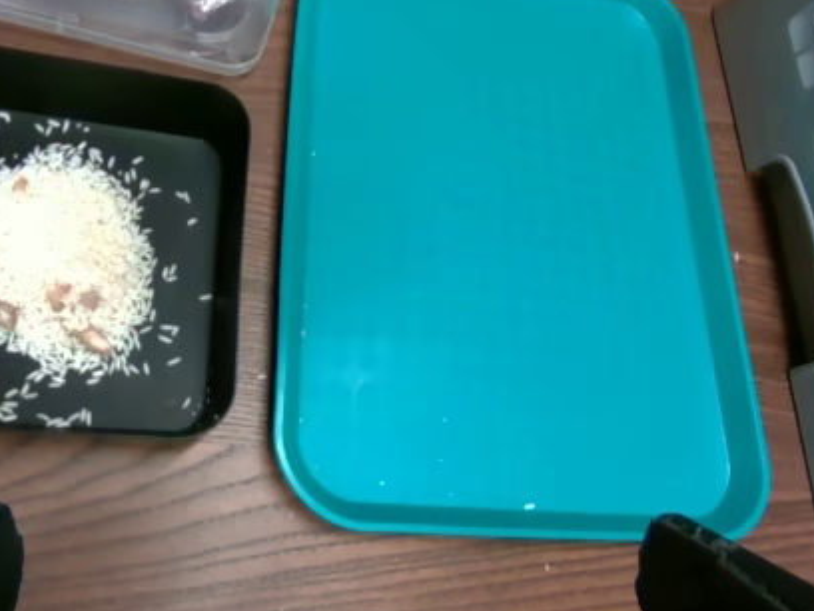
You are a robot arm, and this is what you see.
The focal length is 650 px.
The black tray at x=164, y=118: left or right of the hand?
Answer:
Left
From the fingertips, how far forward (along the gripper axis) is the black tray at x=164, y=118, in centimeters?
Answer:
~29.2 centimeters
